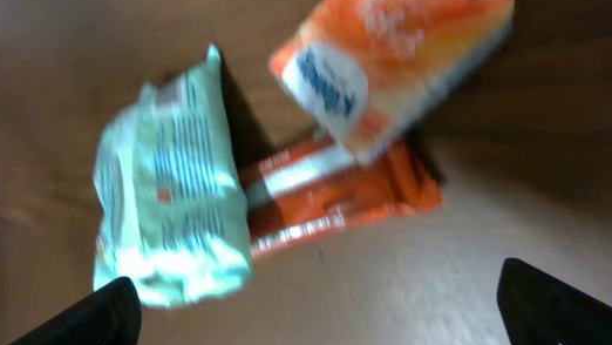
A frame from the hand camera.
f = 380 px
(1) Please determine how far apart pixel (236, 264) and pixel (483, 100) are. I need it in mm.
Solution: Roughly 113 millimetres.
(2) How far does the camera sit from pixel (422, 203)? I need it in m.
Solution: 0.143 metres or so.
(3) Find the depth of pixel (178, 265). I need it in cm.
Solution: About 14.9 centimetres from the camera.
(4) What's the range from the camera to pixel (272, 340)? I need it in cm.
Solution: Around 19.6 centimetres.
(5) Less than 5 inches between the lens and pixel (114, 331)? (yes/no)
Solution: Yes
